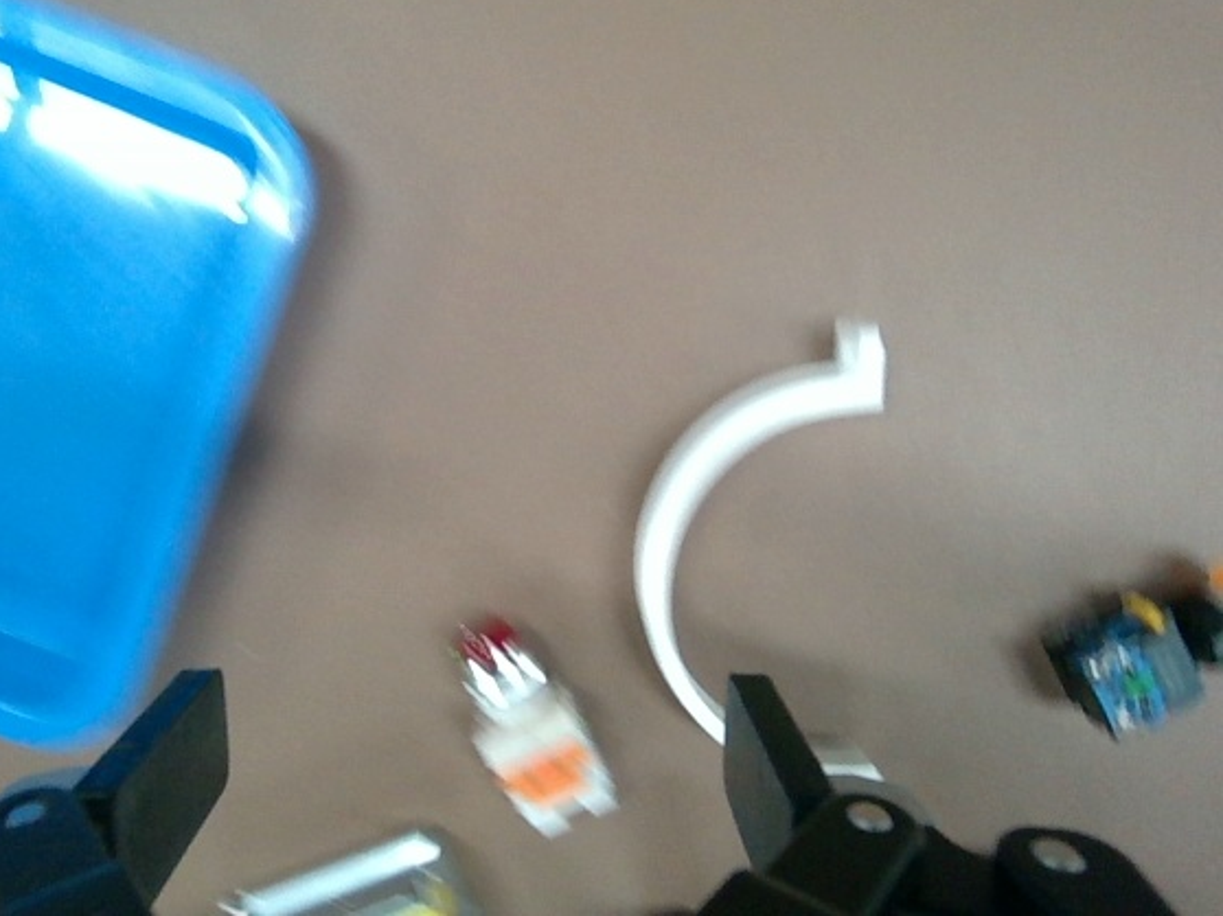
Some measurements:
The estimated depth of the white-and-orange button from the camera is 0.32 metres.
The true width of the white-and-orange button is 0.04 metres.
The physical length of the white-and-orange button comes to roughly 0.08 metres.
